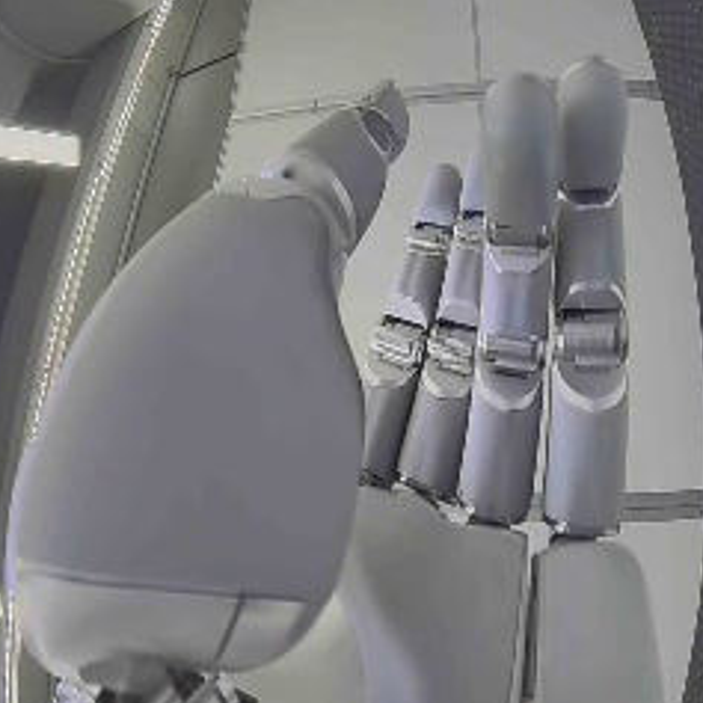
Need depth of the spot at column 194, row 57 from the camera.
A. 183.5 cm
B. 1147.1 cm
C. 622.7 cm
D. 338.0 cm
A. 183.5 cm
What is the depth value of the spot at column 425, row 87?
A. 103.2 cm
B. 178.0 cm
A. 103.2 cm
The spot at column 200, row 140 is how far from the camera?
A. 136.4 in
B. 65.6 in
B. 65.6 in
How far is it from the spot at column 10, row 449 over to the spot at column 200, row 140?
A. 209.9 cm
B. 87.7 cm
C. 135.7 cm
C. 135.7 cm
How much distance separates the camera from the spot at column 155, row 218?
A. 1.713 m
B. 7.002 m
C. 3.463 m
A. 1.713 m
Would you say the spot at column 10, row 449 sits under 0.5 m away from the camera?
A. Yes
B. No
B. No
